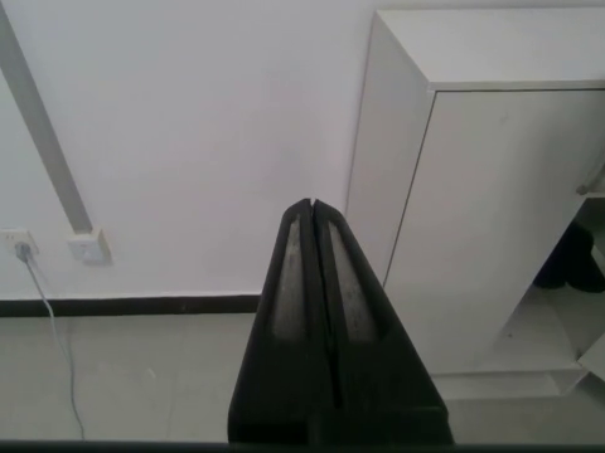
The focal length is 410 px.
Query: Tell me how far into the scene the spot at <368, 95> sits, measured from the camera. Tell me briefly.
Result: It's 63.6 cm away.
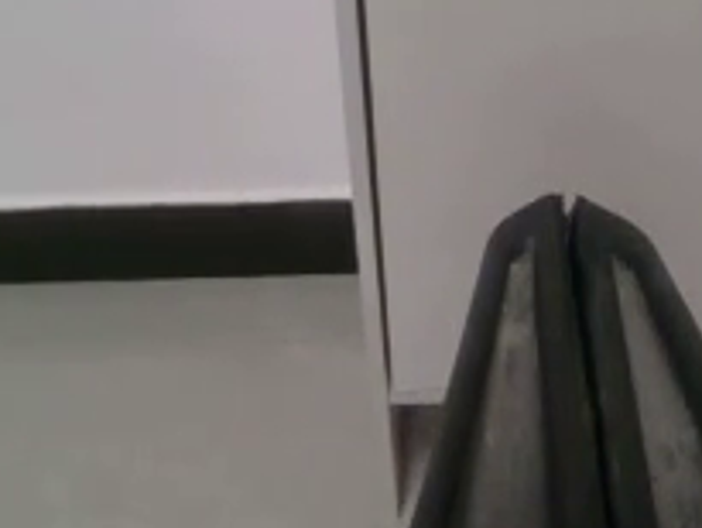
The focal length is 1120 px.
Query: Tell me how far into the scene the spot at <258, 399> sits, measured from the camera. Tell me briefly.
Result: It's 80.4 cm away.
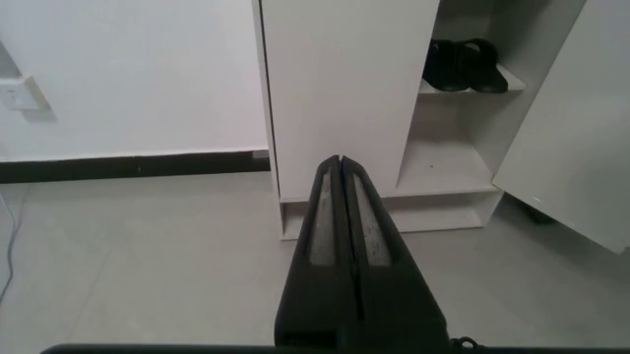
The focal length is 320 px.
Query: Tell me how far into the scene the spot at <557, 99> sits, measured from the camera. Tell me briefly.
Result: It's 52.2 cm away.
